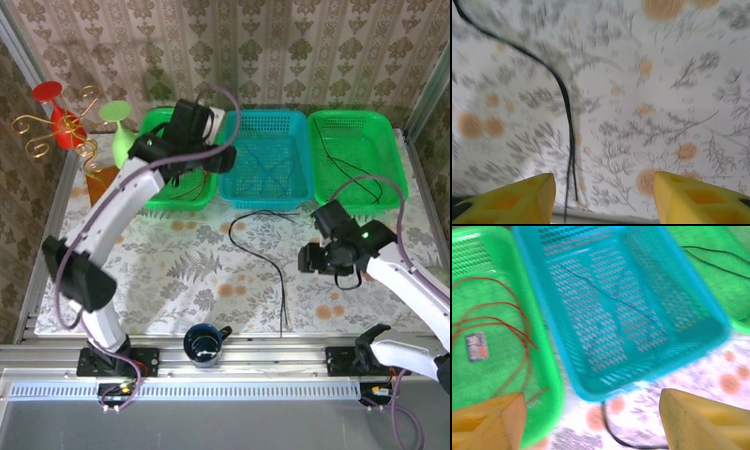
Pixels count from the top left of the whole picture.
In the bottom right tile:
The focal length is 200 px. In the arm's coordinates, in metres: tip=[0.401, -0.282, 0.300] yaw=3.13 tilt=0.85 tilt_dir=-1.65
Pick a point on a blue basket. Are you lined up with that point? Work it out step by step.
Blue basket: at (637, 235)
Spot straight below the gripper: (581, 408)
Offset right in the image ~ 0.120 m
Offset up in the image ~ 0.336 m
Image right, in the arm's axes = (cos(yaw), sin(yaw)) = (cos(3.13), sin(3.13)) = (-1.000, 0.012)
Image up, in the arm's axes = (-sin(yaw), cos(yaw)) = (-0.012, -1.000)
Move = offset right * image right + offset up * image up = 0.120 * (-1.000, 0.012) + 0.336 * (-0.012, -1.000) = (-0.124, -0.335) m
Target = tip + move = (0.401, -0.282) + (-0.124, -0.335) = (0.277, -0.617) m
Distance to move = sqrt((-0.124)**2 + (-0.335)**2) = 0.357 m
Lined up (within 0.02 m)? 0.357 >= 0.02, so no
